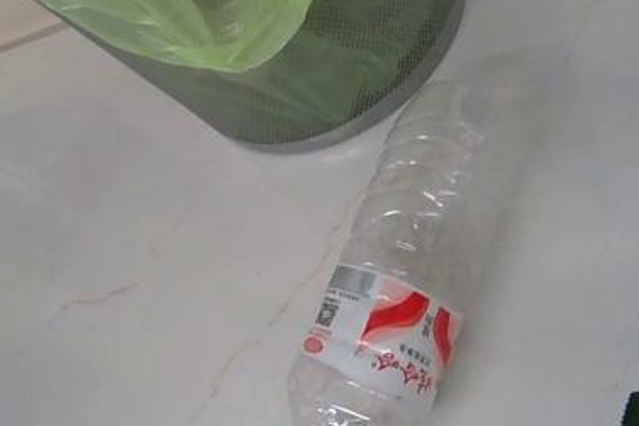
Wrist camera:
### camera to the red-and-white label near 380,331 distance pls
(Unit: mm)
291 millimetres

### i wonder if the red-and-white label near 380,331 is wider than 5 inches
no

